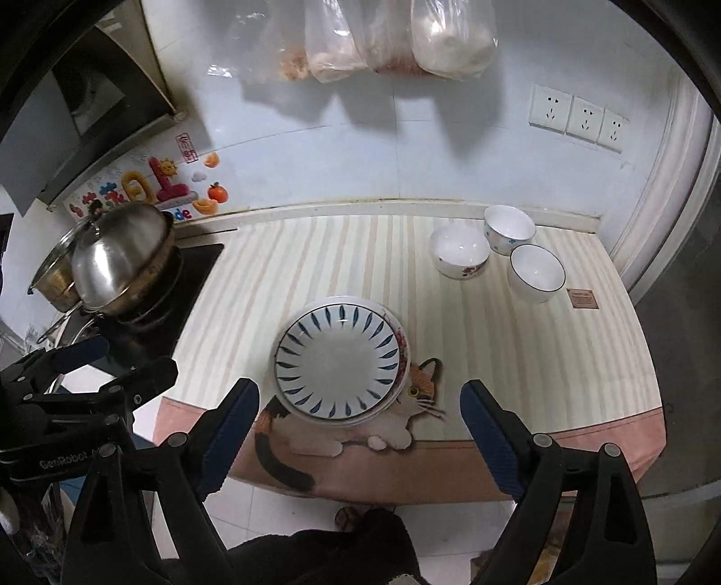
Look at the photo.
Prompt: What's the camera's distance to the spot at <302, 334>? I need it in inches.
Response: ~16.4 in

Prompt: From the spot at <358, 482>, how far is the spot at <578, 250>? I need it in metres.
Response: ~0.670 m

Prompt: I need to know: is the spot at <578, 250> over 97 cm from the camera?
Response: no

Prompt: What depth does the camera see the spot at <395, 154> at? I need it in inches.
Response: ~19.0 in

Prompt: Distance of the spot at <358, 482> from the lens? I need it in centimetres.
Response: ~30.4 cm

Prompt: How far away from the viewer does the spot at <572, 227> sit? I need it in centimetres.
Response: ~54.0 cm

